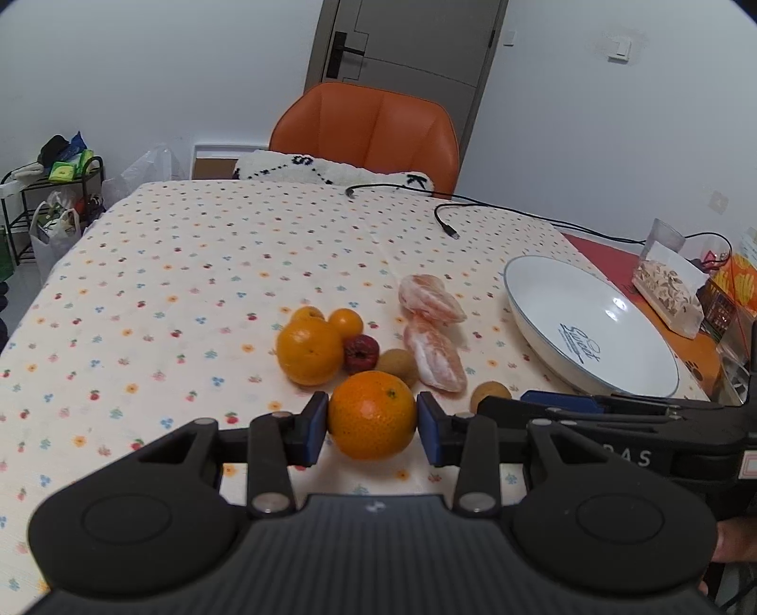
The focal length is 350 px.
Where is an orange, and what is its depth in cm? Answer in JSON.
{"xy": [372, 414], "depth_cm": 12.9}
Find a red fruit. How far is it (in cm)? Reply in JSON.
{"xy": [360, 353], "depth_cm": 21.4}
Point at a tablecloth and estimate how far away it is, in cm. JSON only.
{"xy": [189, 264], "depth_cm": 27.5}
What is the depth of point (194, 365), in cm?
19.6
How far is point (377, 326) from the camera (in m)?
0.265
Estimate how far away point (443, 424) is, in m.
0.110
